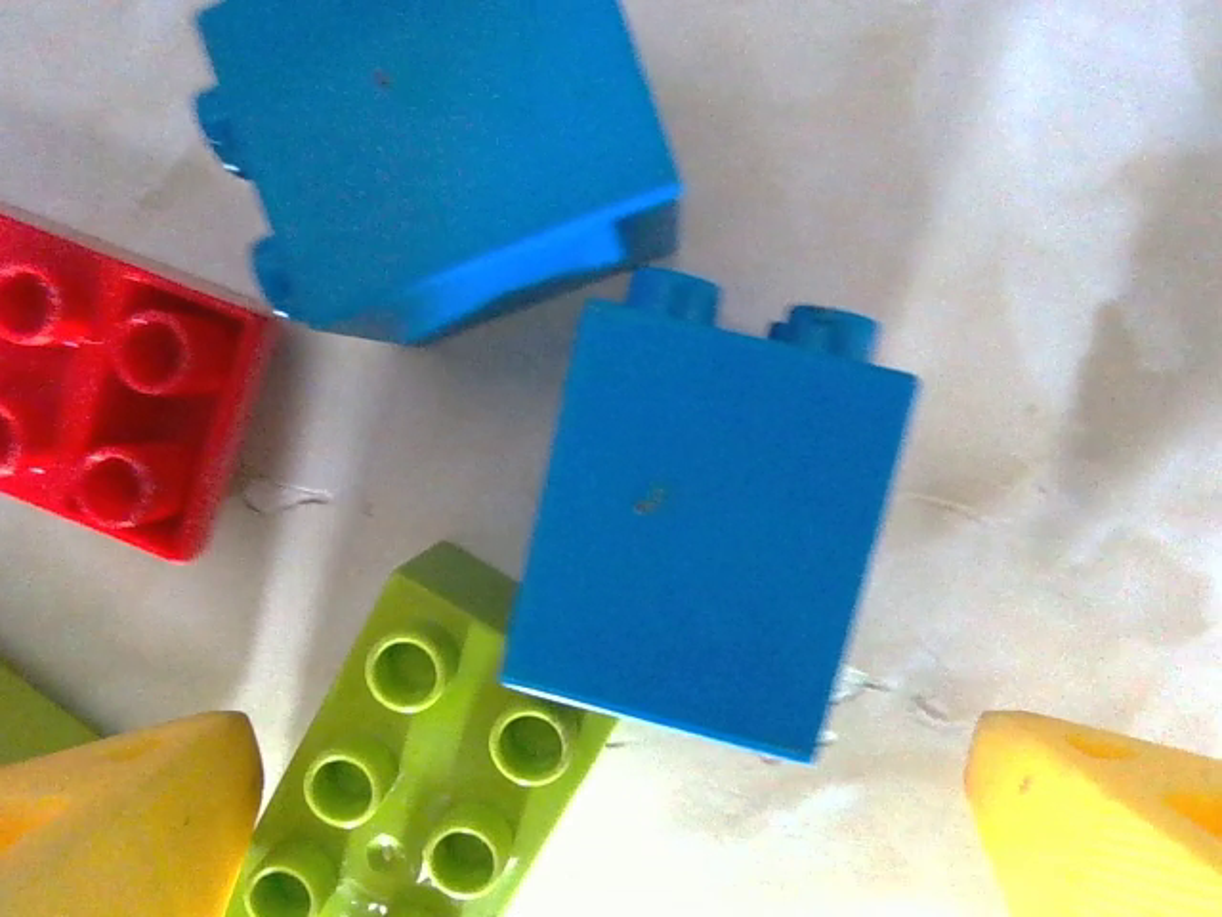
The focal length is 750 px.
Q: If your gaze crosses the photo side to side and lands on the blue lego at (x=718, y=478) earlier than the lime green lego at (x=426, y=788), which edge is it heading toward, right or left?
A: left
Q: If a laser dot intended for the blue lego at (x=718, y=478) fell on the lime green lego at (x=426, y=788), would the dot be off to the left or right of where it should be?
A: left
